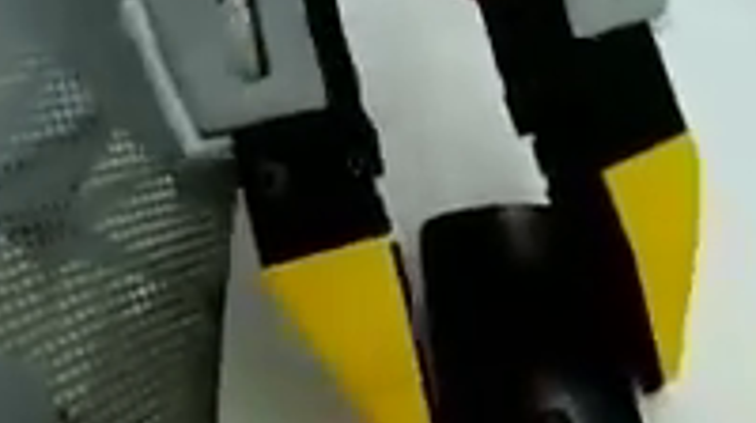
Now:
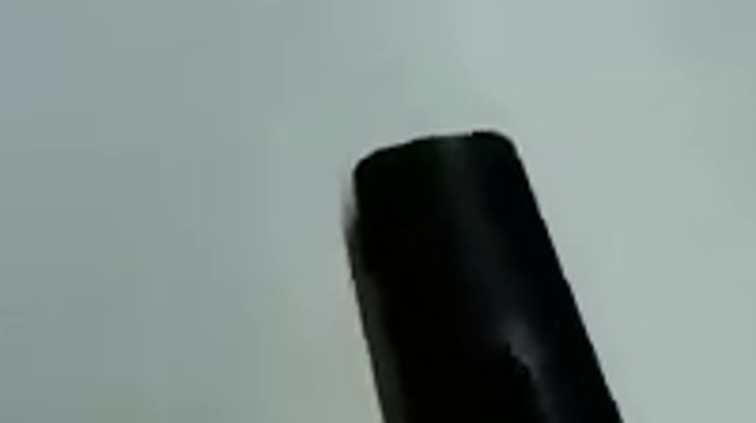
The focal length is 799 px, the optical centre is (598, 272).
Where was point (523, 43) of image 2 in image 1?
out of view
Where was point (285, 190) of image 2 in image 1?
out of view
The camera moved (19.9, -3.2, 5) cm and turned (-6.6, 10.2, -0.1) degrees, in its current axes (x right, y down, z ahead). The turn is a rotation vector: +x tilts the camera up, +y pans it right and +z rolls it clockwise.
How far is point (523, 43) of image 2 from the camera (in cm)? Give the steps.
Same point in image 1: out of view, so can't triangulate
Depth by eye ≈ 21.8 cm
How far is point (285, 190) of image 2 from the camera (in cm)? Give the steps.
Same point in image 1: out of view, so can't triangulate
Depth by eye ≈ 18.3 cm
